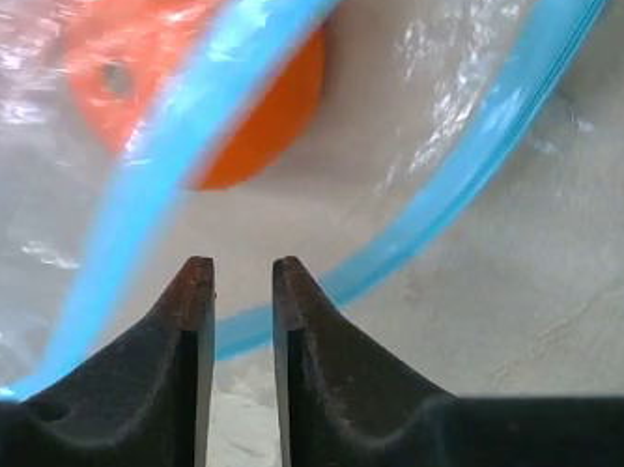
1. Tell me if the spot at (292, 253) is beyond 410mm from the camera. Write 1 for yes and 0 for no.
0
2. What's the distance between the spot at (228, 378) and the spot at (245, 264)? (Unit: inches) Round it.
Close to 2in.
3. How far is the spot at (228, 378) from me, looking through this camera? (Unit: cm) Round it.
About 30cm from the camera.
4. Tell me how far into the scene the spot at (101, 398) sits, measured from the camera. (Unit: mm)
78mm.
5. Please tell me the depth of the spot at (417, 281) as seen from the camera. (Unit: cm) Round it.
Depth: 23cm.
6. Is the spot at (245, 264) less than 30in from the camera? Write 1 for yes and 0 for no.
1
